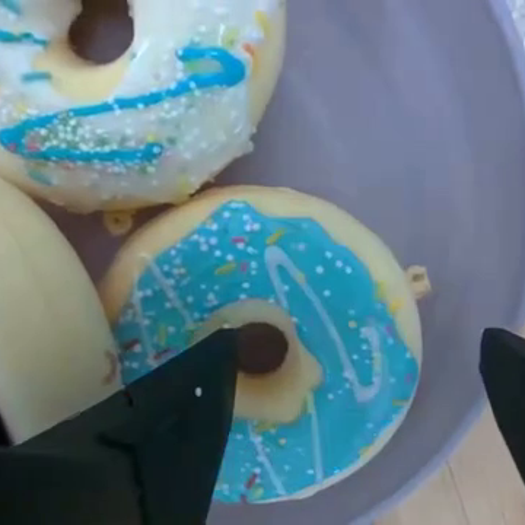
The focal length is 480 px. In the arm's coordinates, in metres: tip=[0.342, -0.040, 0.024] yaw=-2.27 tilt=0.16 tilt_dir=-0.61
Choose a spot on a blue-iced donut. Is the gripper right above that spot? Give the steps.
Blue-iced donut: pixel (257, 255)
Spot straight below the gripper: (360, 346)
Offset right in the picture ≈ -0.023 m
Offset up in the picture ≈ 0.021 m
Picture right, in the arm's axes = (cos(yaw), sin(yaw)) = (cos(-2.27), sin(-2.27)) = (-0.644, -0.765)
Picture up, in the arm's axes = (-sin(yaw), cos(yaw)) = (0.765, -0.644)
Move = offset right × picture right + offset up × picture up = -0.023 × (-0.644, -0.765) + 0.021 × (0.765, -0.644) = (0.031, 0.004) m
Goal = tip + move = (0.342, -0.040) + (0.031, 0.004) = (0.373, -0.036) m
Length of the move = √(0.031² + 0.004²) = 0.031 m
Lined up (within 0.02 m)? 0.031 ≥ 0.02, so no
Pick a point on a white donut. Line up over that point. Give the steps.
White donut: pixel (111, 136)
Spot straight below the gripper: (360, 346)
Offset right in the picture ≈ -0.052 m
Offset up in the picture ≈ 0.046 m
Picture right, in the arm's axes = (cos(yaw), sin(yaw)) = (cos(-2.27), sin(-2.27)) = (-0.644, -0.765)
Picture up, in the arm's axes = (-sin(yaw), cos(yaw)) = (0.765, -0.644)
Move = offset right × picture right + offset up × picture up = -0.052 × (-0.644, -0.765) + 0.046 × (0.765, -0.644) = (0.069, 0.010) m
Goal = tip + move = (0.342, -0.040) + (0.069, 0.010) = (0.411, -0.030) m
Length of the move = √(0.069² + 0.010²) = 0.070 m
Lined up already (within 0.02 m)? 0.070 ≥ 0.02, so no
